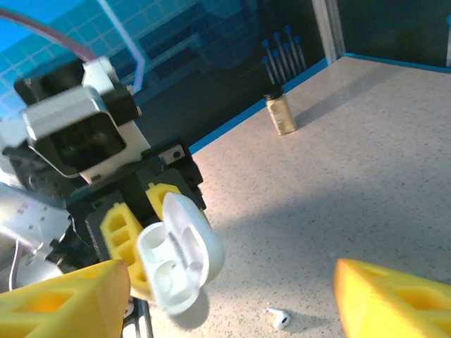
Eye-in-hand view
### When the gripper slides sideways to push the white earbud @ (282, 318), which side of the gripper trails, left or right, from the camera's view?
left

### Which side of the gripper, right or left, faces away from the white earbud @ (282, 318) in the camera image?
left

